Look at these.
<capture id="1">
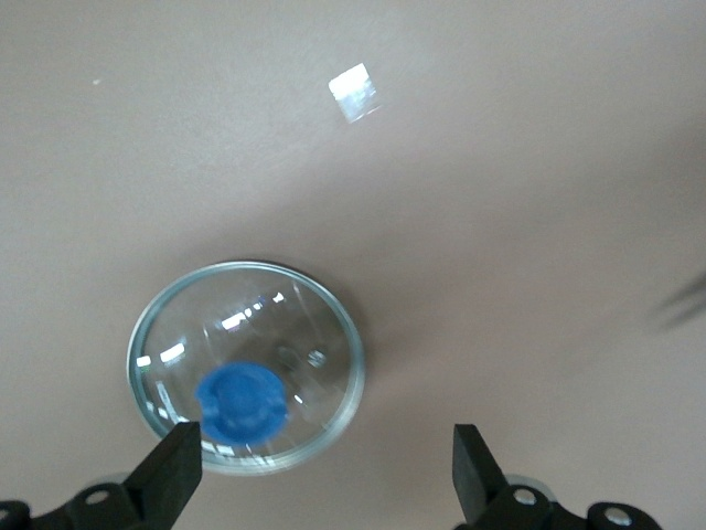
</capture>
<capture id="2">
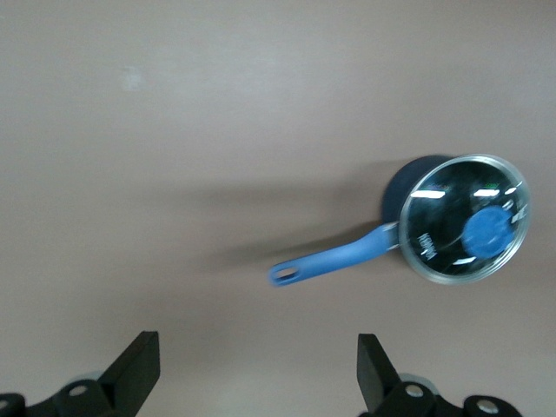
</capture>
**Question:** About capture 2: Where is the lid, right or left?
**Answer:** right

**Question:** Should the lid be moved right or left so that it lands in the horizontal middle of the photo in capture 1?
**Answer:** right

